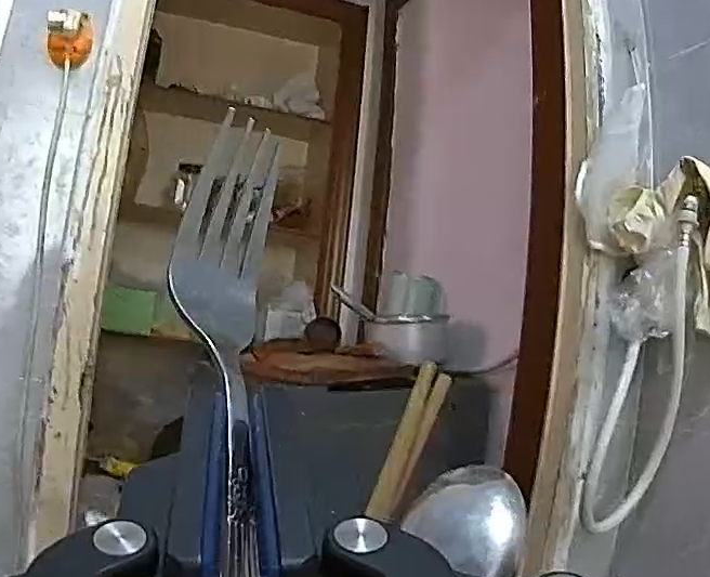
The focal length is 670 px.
With pixel (143, 520) set to zero depth, pixel (93, 246) sits at 23.4 inches.
Pixel (73, 312) appears at a camera distance of 26.3 inches.
The camera depth at pixel (35, 458) is 25.1 inches.
The actual distance between pixel (73, 312) and pixel (35, 458) is close to 6.6 inches.
The range from the camera to pixel (331, 179) is 83.4 inches.
Relative to the camera, pixel (576, 14) sits at a depth of 39.9 inches.
